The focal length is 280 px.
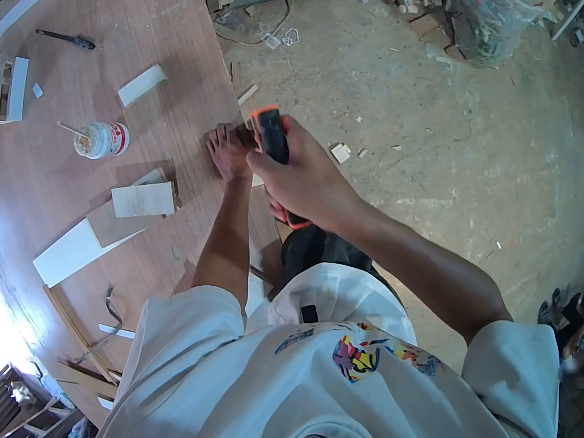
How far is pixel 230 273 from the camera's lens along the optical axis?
35.0cm

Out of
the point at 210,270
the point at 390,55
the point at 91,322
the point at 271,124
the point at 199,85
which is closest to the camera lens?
the point at 271,124

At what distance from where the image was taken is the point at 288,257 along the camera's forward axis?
553 millimetres

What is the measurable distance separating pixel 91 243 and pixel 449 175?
1.672 metres

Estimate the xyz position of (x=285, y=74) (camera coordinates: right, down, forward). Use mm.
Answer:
(-15, -693, 1217)

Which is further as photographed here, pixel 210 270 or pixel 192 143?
pixel 192 143

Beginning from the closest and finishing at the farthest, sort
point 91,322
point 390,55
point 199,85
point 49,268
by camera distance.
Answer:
point 199,85 → point 49,268 → point 91,322 → point 390,55

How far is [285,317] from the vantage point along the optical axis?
48.1 centimetres

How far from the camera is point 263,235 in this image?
2.087 feet

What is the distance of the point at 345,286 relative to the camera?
495 mm

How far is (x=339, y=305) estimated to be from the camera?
0.474m

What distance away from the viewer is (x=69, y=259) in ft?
1.994

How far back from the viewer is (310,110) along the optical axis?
1.270m

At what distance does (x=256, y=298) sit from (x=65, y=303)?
66.0cm

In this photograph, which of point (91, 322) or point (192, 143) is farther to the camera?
point (91, 322)

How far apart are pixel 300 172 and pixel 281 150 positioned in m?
0.035

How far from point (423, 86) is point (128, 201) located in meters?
1.465

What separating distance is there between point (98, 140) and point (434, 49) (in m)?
1.639

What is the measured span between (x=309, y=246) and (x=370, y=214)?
1.034 feet

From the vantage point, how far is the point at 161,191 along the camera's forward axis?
54.2 cm

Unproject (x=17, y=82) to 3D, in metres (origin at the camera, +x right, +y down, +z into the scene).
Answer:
(-0.835, -0.426, 0.463)

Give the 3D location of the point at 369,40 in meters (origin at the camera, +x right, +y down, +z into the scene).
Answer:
(0.419, -0.895, 1.175)

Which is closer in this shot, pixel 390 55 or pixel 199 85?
pixel 199 85
